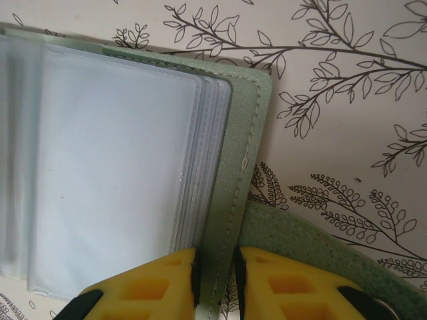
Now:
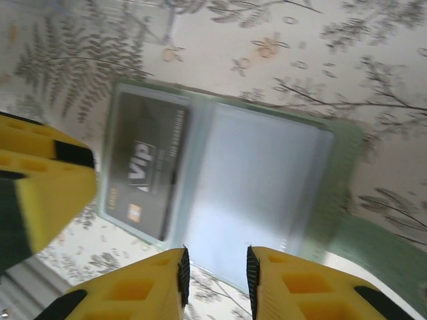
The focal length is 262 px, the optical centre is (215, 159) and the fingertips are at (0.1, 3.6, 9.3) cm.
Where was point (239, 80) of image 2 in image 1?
[112, 9]
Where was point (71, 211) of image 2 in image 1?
out of view
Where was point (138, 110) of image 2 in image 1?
out of view
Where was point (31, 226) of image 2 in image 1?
out of view
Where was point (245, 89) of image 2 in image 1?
[122, 25]
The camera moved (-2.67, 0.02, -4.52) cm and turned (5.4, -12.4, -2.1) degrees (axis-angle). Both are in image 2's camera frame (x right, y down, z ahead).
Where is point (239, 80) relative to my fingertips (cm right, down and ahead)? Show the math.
Match in image 1: (112, 9)
Lens distortion: small
Without the rotation = (112, 9) rotated by (-5.4, 12.4, 2.1) degrees = (181, 45)
Shift in x = 181 - 239 = -58 px
Pixels from centre = 181 - 215 = -34 px
Depth = (focal length · move right - pixels from centre · move ahead) / shift = (262 · (-2.67) - (-34) · (-4.52)) / (-58) = (-699.54 - 153.68) / (-58) = -853.22 / (-58) = 14.7 cm
Right of the camera = (x - centre x) · depth / focal length = (239 - 215) · 14.7 / 262 = 1.3 cm
Down from the camera = (y - centre y) · depth / focal length = (80 - 159) · 14.7 / 262 = -4.4 cm
From the fingertips = (right, down, depth) - fingertips = (1.3, -4.4, 14.7) - (0.1, 3.6, 9.3) = (1.2, -8.0, 5.4) cm
Is that point where the fingertips would close? no
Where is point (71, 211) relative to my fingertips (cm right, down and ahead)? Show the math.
Match in image 1: out of view, so can't triangulate
Depth ≈ 11.8 cm
Right of the camera = (x - centre x) · depth / focal length = (71 - 215) · 11.8 / 262 = -6.5 cm
Down from the camera = (y - centre y) · depth / focal length = (211 - 159) · 11.8 / 262 = 2.3 cm
From the fingertips = (right, down, depth) - fingertips = (-6.5, 2.3, 11.8) - (0.1, 3.6, 9.3) = (-6.6, -1.3, 2.5) cm
Is that point where the fingertips would close? no
